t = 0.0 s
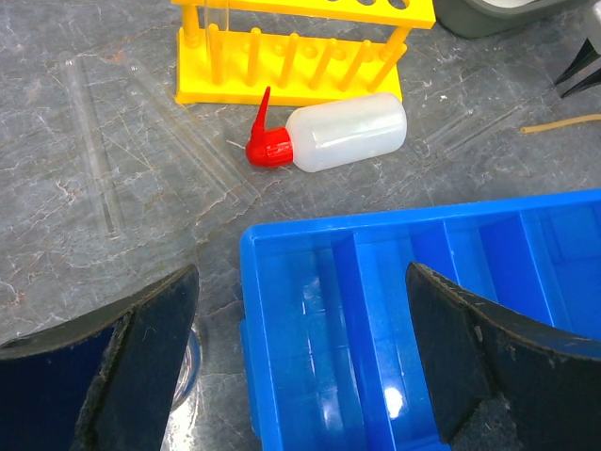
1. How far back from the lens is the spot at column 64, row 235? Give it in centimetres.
30.7 cm.
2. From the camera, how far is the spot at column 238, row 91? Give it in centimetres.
35.9 cm.
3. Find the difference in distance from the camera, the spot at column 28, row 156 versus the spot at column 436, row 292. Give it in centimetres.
20.3 cm.
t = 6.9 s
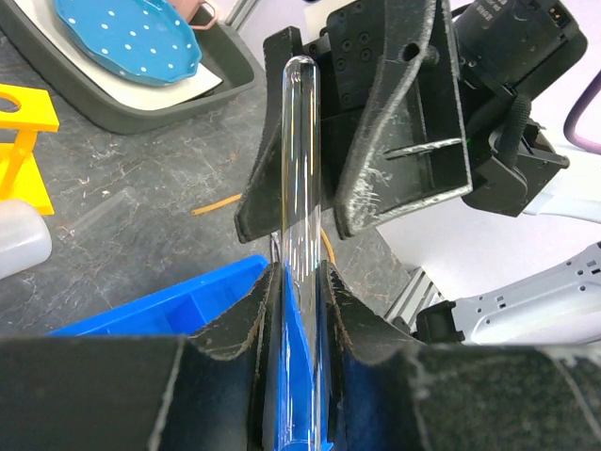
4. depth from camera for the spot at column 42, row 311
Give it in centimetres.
32.3 cm.
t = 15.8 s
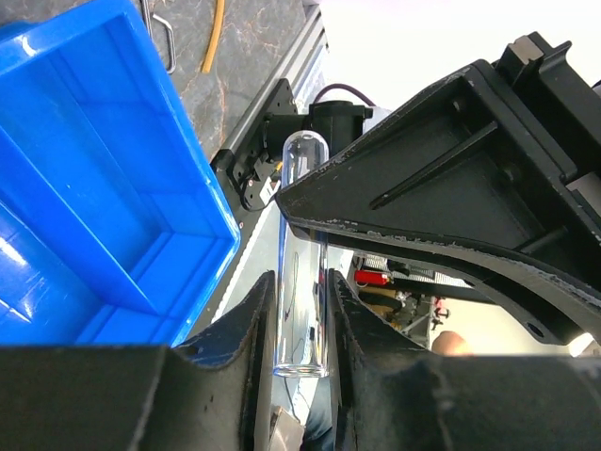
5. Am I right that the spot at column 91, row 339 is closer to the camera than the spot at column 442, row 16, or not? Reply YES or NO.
YES.
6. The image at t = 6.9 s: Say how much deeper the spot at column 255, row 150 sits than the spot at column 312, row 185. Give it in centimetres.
52.3 cm.
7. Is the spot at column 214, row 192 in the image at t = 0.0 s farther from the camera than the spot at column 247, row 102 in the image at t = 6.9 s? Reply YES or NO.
NO.
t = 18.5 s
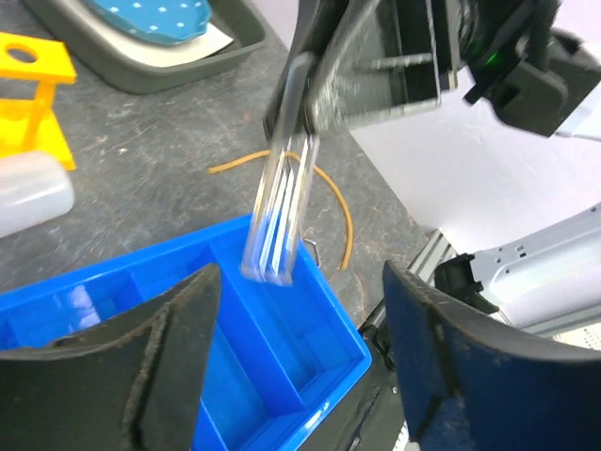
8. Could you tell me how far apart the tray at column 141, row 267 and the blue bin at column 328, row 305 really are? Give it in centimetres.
19.5 cm.
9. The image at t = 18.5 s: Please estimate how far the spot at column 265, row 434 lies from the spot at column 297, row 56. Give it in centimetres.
31.9 cm.
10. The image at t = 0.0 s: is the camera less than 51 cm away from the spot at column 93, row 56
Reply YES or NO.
YES.
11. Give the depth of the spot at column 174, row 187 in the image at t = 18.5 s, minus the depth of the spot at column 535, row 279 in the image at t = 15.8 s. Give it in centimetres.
33.6 cm.
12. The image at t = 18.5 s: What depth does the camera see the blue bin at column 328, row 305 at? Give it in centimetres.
39.7 cm.
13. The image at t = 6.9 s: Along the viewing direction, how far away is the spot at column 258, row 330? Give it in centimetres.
8.4 cm.
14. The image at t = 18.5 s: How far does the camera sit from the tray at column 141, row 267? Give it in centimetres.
29.7 cm.
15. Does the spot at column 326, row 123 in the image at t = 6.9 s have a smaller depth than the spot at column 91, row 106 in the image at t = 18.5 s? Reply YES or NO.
YES.
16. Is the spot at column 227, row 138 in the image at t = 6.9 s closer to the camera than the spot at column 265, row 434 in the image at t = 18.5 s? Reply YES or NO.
NO.
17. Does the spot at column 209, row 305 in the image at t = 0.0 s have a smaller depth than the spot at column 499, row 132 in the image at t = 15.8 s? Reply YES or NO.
NO.
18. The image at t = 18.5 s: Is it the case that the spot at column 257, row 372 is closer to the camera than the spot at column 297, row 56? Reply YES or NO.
NO.
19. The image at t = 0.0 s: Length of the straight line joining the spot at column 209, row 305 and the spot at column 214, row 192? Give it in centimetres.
10.2 cm.
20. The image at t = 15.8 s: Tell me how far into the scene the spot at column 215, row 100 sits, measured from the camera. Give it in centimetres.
41.0 cm.
